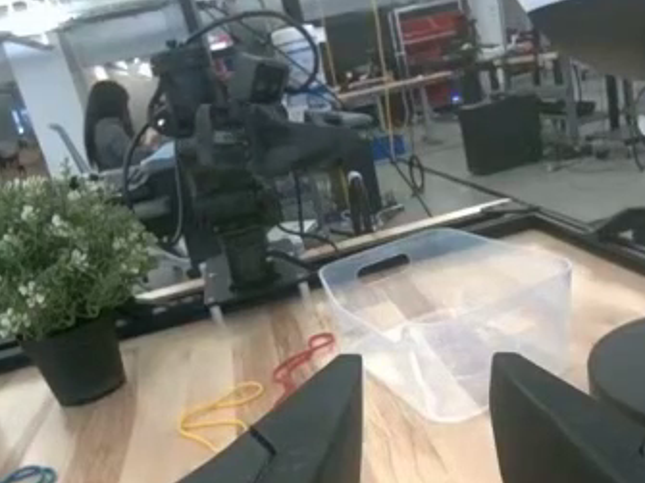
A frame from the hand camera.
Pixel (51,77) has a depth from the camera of 423 centimeters.
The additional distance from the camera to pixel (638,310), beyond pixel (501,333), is 11 centimeters.
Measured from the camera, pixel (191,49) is 63 centimeters away.
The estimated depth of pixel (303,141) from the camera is 58 centimeters.
